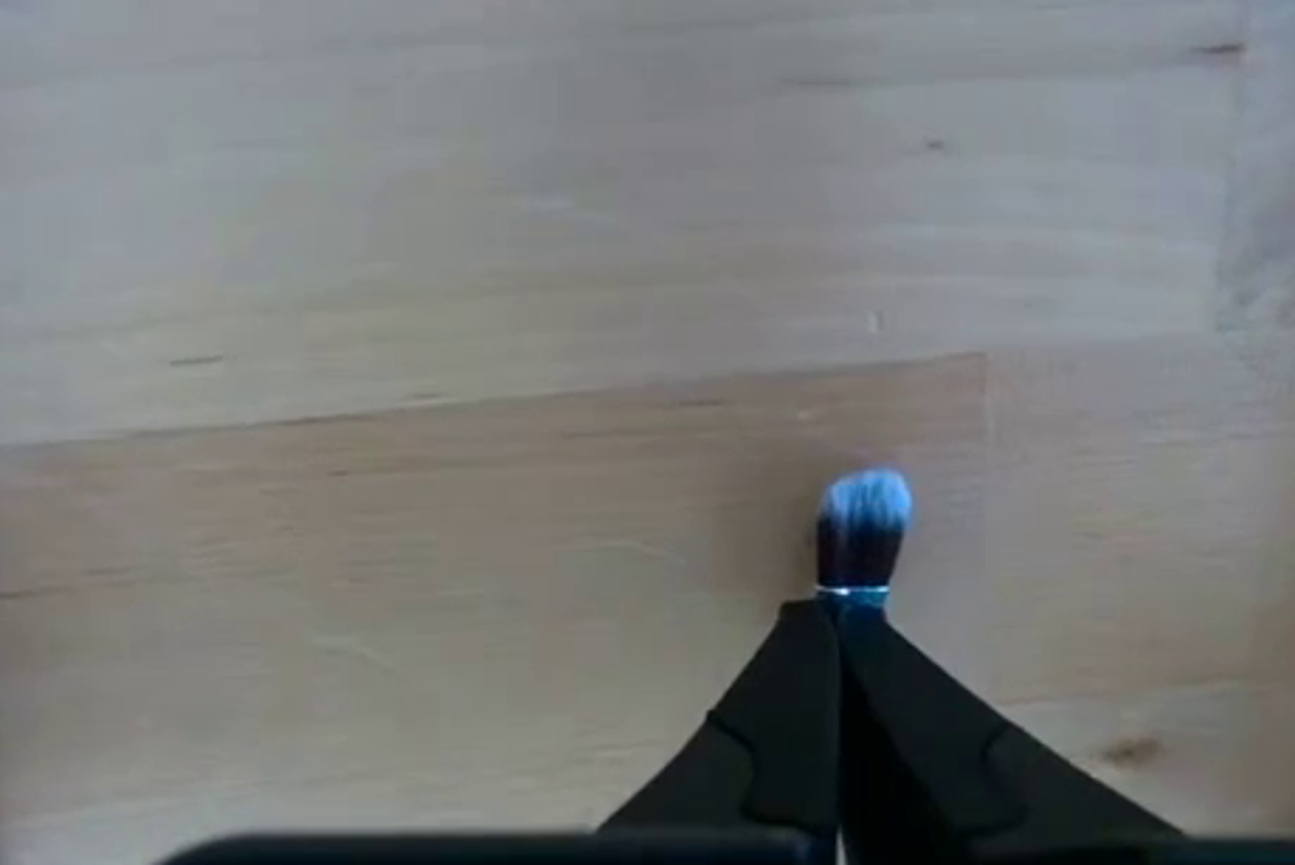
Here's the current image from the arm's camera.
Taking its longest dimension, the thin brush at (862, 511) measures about 1.5 centimeters.
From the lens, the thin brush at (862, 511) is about 10.2 centimeters away.
